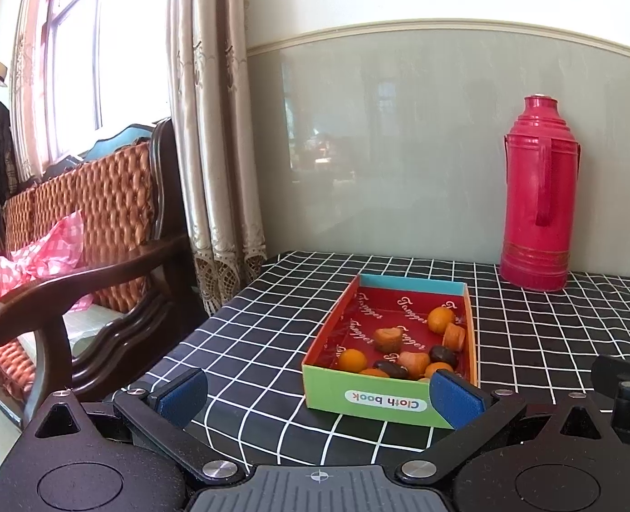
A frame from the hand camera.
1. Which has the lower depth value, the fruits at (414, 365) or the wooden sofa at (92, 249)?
The fruits
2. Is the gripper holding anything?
No, its jaws are open and empty.
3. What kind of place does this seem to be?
It looks like a room in a home, with a window, curtains and a large seat.
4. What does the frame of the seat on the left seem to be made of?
It seems to be made of dark, polished wood.
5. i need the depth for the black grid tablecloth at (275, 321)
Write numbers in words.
Fifty-one centimetres
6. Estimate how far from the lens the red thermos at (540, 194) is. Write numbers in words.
Forty-six centimetres
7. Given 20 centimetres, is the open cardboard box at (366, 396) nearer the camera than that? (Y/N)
N
